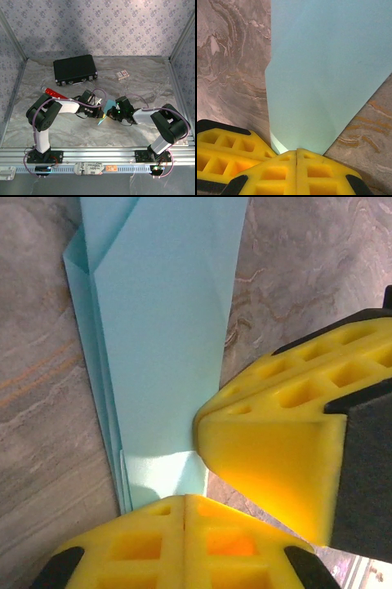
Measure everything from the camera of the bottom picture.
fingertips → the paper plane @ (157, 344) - 2.0in
